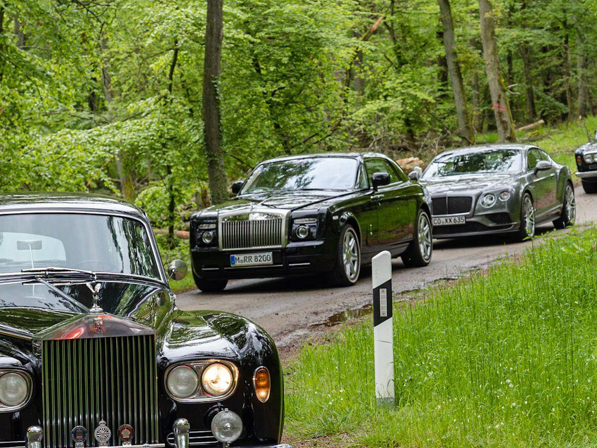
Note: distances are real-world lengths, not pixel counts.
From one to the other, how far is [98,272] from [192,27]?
39334 millimetres

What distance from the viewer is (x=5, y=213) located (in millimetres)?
14730

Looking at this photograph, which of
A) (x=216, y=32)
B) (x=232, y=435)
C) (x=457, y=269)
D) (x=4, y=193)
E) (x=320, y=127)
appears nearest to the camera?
(x=232, y=435)

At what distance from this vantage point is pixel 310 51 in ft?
185

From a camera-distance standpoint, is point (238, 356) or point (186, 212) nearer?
point (238, 356)

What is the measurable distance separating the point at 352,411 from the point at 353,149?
163 ft

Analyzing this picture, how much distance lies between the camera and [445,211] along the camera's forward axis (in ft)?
136

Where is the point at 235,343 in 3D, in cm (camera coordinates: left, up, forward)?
(34, -65, 1259)

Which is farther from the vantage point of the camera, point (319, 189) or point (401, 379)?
point (319, 189)

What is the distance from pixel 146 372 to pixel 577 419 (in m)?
5.01

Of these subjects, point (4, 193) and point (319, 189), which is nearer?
point (4, 193)

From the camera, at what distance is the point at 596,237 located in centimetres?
2806

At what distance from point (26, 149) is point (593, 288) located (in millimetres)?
27300

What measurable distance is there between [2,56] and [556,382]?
28142 millimetres

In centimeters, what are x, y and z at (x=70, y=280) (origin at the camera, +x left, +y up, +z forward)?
(138, -34, 1404)

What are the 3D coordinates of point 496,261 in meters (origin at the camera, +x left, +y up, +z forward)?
(-2.68, -0.51, 31.54)

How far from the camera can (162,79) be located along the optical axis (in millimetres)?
60159

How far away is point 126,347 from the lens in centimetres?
1188

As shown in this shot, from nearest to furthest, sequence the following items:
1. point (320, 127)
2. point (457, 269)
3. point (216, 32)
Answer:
point (457, 269) < point (216, 32) < point (320, 127)

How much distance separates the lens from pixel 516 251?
37165 mm

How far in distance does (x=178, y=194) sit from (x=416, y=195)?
20473 mm

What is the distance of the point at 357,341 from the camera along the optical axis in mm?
22393

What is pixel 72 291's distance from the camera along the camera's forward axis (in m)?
13.7
